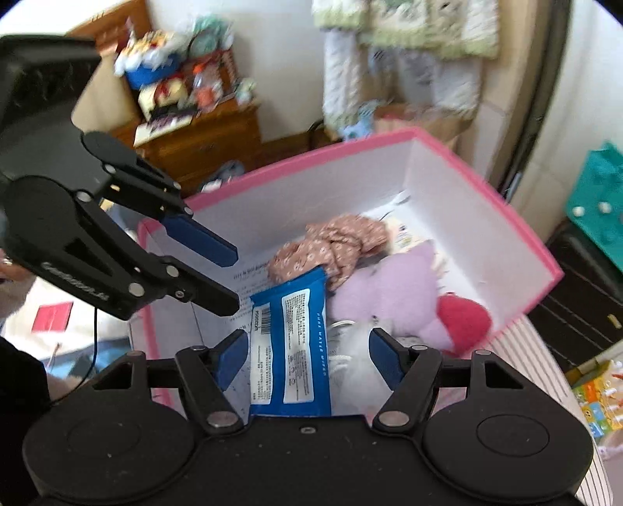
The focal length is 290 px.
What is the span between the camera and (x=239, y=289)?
298 mm

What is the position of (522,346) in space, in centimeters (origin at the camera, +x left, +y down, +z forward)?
(-23.2, 8.2, 24.3)

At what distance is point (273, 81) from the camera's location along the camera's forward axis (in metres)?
1.152

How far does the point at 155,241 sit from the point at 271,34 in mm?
1246

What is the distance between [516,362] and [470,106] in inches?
38.88

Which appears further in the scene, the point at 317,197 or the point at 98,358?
the point at 98,358

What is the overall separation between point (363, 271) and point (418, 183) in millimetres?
129

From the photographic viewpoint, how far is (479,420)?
0.048 meters

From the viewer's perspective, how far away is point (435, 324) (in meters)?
0.229

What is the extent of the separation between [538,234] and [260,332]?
3.183ft

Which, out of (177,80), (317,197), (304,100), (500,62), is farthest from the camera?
(304,100)

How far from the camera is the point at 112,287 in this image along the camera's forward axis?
0.103m

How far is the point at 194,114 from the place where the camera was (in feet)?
2.804

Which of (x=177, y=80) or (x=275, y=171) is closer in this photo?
(x=275, y=171)

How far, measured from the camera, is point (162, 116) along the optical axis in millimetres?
871

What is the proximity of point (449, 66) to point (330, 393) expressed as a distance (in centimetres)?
106.0

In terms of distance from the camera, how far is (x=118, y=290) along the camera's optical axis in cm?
10.5

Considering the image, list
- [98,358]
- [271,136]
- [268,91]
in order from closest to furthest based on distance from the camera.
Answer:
[98,358] → [268,91] → [271,136]

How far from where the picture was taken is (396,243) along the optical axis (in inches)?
11.54

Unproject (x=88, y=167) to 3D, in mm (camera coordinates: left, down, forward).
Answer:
(130, -62, 128)

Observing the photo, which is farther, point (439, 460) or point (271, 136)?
point (271, 136)

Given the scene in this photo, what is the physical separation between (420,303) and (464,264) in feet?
0.284

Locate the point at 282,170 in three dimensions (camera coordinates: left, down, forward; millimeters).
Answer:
(22, -88, 243)
